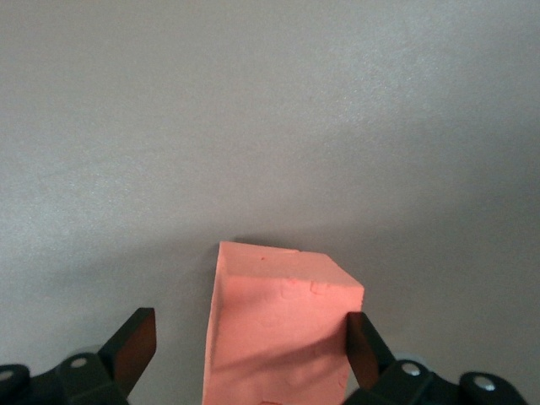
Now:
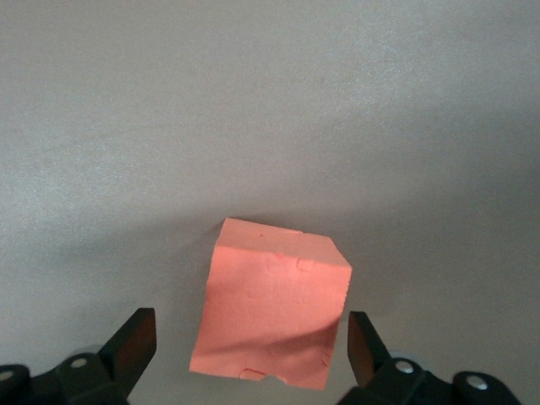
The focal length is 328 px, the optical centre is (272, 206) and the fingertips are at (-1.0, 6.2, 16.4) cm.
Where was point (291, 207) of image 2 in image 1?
[285, 225]
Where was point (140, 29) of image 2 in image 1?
[131, 57]
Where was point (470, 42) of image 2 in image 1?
[453, 57]
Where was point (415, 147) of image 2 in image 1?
[406, 160]
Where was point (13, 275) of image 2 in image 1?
[8, 302]
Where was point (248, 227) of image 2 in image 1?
[247, 250]
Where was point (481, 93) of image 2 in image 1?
[467, 106]
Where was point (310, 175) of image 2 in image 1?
[303, 192]
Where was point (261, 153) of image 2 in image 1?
[253, 172]
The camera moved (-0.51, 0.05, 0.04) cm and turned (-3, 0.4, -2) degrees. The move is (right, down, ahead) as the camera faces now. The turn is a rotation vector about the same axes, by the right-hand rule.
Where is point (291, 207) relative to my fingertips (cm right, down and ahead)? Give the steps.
In image 1: (285, 225)
Lens distortion: small
With the camera's turn undone = (285, 225) rotated by (3, -0.4, 2) degrees = (282, 208)
Disparity in x = 282 − 291 = -9 px, too small to triangulate
Depth ≈ 19.0 cm
Right of the camera = (x − centre x) × depth ÷ focal length = (291 − 272) × 19.0 ÷ 328 = 1.1 cm
Down from the camera = (y − centre y) × depth ÷ focal length = (207 − 206) × 19.0 ÷ 328 = 0.1 cm
From the fingertips = (right, down, depth) − fingertips = (1.1, 0.1, 19.0) − (-1.0, 6.2, 16.4) = (2.1, -6.1, 2.6) cm
Would closing now pinch that exact spot? no
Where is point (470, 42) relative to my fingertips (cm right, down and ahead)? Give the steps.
In image 1: (453, 57)
Lens distortion: small
With the camera's turn undone = (453, 57) rotated by (3, -0.4, 2) degrees = (460, 43)
Disparity in x = 460 − 470 = -10 px
Pixels from centre = 460 − 272 = 188 px
Depth = (focal length × move right − pixels from centre × move ahead) ÷ disparity = (328 × (-0.51) − 188 × 0.04) ÷ (-10) = (-167.28 − 7.52) ÷ (-10) = -174.8 ÷ (-10) = 17.5 cm
Right of the camera = (x − centre x) × depth ÷ focal length = (470 − 272) × 17.5 ÷ 328 = 10.6 cm
Down from the camera = (y − centre y) × depth ÷ focal length = (42 − 206) × 17.5 ÷ 328 = -8.8 cm
From the fingertips = (right, down, depth) − fingertips = (10.6, -8.8, 17.5) − (-1.0, 6.2, 16.4) = (11.6, -15.0, 1.1) cm
Would closing now pinch that exact spot? no
